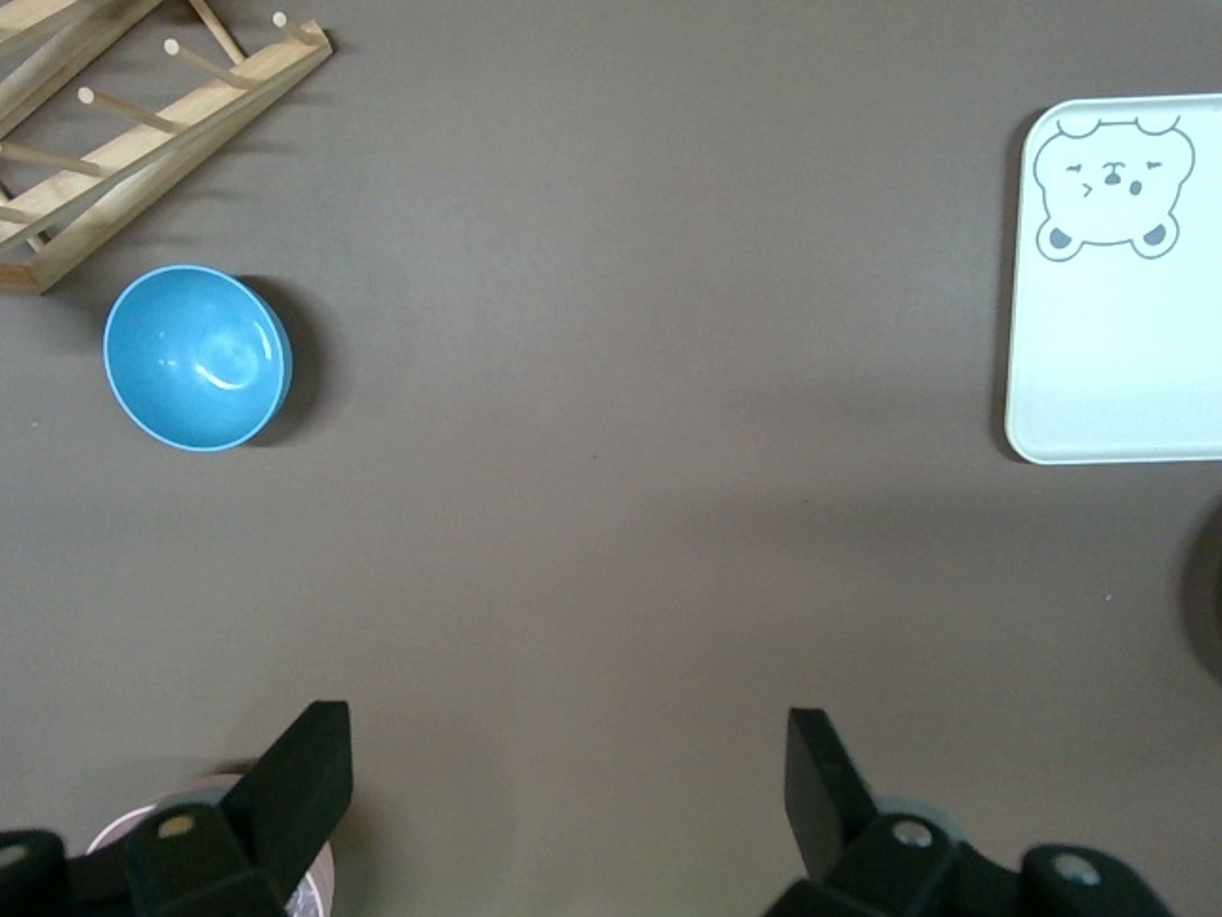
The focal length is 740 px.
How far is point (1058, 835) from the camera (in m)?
0.643
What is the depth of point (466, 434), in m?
0.592
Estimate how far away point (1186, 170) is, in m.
0.541
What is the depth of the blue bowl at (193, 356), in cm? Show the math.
True span ~ 13.2 cm
Opposite edges: (133, 419), (257, 295)
Span in the image = sqrt((257 - 133)**2 + (419 - 295)**2) = 175 px
Distance = focal length * true span / span in the image = 740 * 13.2 / 175 = 55.8 cm
